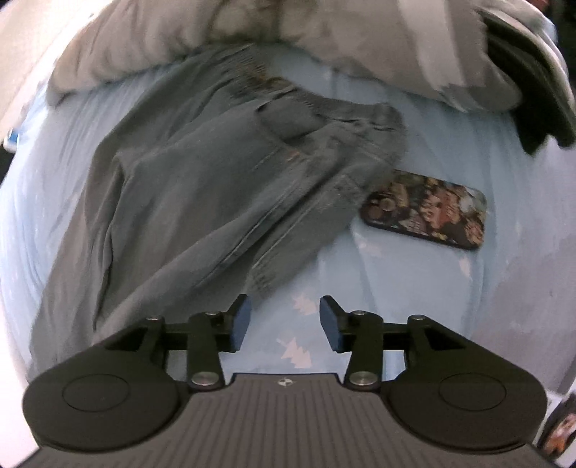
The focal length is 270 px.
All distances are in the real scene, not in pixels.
Q1. Next, the distance between the point at [133, 252] and the point at [112, 65].
A1. roughly 0.421 m

Q2. What's the length of the vector from the point at [310, 152] to the point at [140, 267]?
A2. Looks like 0.253 m.

Q3. Camera-to-point at [140, 267] range?
A3. Close to 0.308 m.

Q4. If I'm looking through this camera, how far away is the point at [408, 69]?
A4. It's 0.231 m away.

